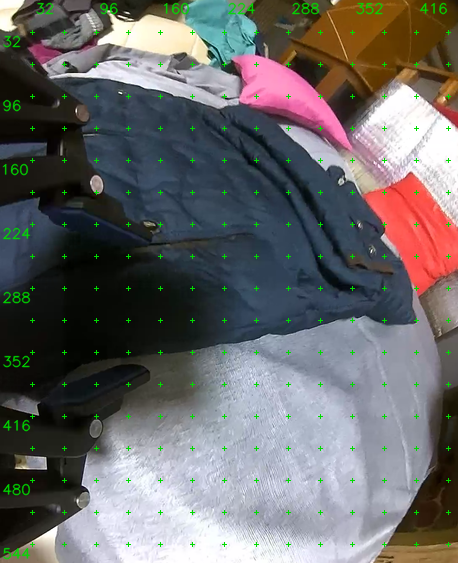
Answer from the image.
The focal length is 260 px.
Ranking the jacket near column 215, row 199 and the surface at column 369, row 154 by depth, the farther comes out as the surface at column 369, row 154.
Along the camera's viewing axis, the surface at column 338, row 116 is 38.1 in out.
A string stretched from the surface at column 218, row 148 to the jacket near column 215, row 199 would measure 5.7 in.
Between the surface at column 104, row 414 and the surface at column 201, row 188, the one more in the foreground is the surface at column 104, row 414.
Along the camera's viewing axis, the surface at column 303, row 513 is 4.5 in out.
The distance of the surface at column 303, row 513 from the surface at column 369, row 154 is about 49.3 in.
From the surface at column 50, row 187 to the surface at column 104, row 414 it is 3.0 in.
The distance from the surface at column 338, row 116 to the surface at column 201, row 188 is 46.4 in.
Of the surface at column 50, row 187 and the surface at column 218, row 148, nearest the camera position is the surface at column 50, row 187.
